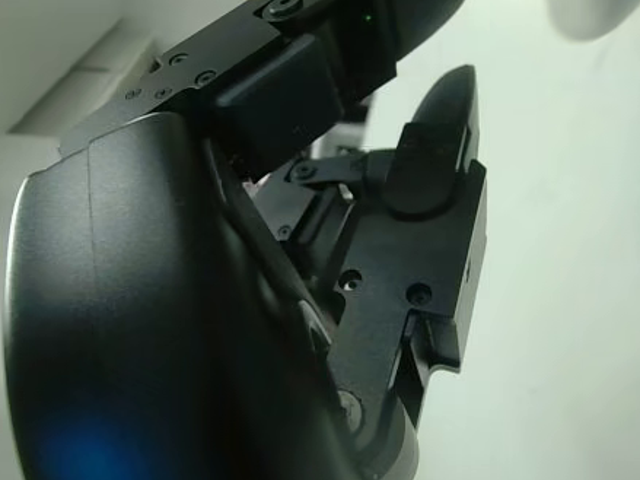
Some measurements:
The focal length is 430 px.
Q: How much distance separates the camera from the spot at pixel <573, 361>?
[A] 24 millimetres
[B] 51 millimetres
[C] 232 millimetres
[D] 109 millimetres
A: C
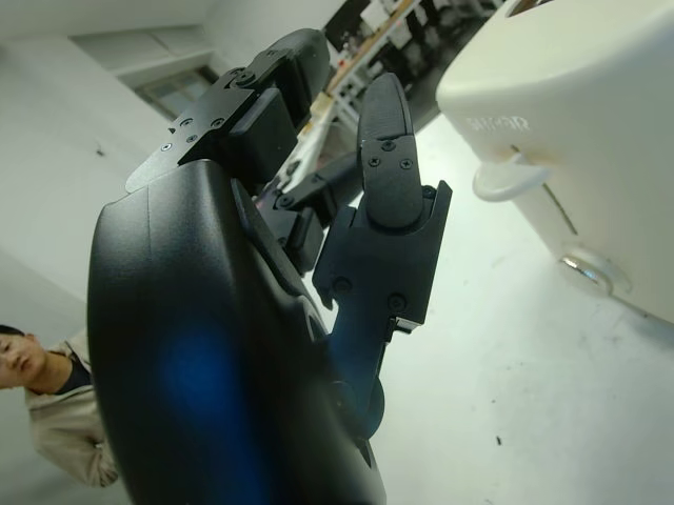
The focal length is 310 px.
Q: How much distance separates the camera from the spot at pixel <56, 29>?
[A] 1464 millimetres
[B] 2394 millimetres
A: B
